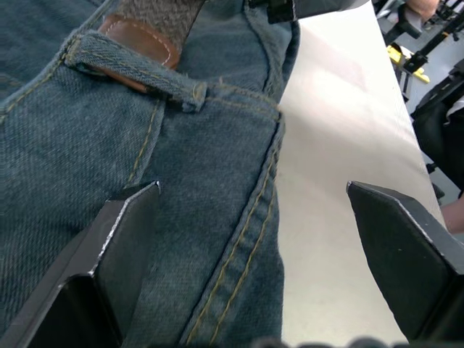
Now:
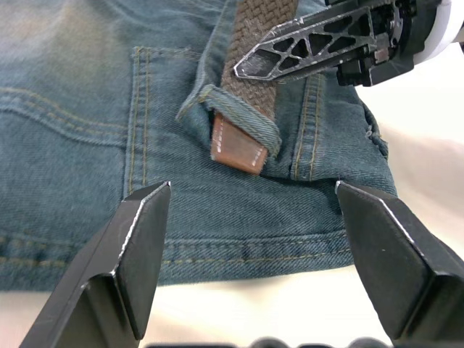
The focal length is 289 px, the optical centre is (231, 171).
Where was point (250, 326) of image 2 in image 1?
out of view
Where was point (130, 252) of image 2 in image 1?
on the gripper
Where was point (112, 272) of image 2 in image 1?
on the gripper
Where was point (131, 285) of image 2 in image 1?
on the gripper
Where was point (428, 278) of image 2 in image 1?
on the gripper
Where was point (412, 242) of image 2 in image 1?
on the gripper
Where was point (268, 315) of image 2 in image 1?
out of view
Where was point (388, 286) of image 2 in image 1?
on the gripper
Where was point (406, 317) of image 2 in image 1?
on the gripper
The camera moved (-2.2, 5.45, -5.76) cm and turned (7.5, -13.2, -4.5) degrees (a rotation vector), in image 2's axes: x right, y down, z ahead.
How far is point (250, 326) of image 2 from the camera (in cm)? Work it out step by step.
Match in image 1: out of view, so can't triangulate
Depth by eye ≈ 10.9 cm
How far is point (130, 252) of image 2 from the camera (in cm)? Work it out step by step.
Match in image 1: it moves with the camera, so can't triangulate
Depth by eye ≈ 6.5 cm
